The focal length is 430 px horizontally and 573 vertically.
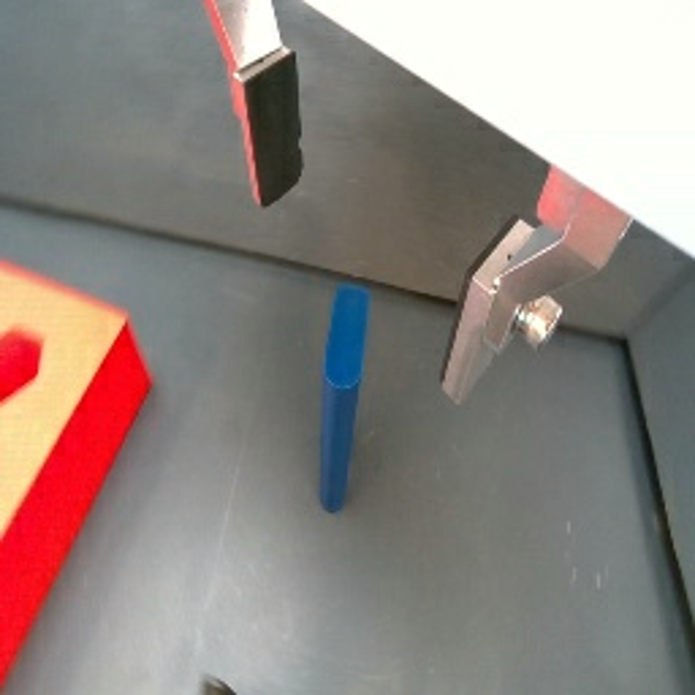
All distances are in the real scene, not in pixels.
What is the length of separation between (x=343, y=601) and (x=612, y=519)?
0.163 metres

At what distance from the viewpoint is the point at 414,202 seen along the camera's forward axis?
29.7cm

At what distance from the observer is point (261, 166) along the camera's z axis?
5.67 inches

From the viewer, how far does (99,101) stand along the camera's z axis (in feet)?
1.008

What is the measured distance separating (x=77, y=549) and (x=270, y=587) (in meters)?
0.103

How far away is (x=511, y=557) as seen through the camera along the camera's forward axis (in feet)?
0.770

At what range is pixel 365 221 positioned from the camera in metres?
0.303

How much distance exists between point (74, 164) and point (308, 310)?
0.648 ft

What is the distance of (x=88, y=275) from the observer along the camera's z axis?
0.305 m

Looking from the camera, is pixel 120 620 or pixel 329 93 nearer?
pixel 120 620

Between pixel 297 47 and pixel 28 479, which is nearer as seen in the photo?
pixel 28 479

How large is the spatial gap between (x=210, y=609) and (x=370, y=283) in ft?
0.633

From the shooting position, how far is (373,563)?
0.229 meters

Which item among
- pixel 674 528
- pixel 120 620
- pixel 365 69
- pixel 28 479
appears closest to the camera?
pixel 28 479

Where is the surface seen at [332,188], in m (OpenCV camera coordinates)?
(-0.005, -0.085, 0.301)

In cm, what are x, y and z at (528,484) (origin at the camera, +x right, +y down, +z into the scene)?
(11.4, 6.2, 25.5)

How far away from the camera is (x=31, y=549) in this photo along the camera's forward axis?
0.195 meters

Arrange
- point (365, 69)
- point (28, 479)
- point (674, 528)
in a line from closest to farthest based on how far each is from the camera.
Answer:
1. point (28, 479)
2. point (674, 528)
3. point (365, 69)

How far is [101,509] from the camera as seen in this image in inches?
9.16

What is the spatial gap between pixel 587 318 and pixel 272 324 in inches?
8.79

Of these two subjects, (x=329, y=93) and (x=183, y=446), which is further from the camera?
(x=329, y=93)

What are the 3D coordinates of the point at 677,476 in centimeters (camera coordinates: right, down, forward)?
(19.7, 5.7, 24.5)

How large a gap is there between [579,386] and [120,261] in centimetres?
33.5
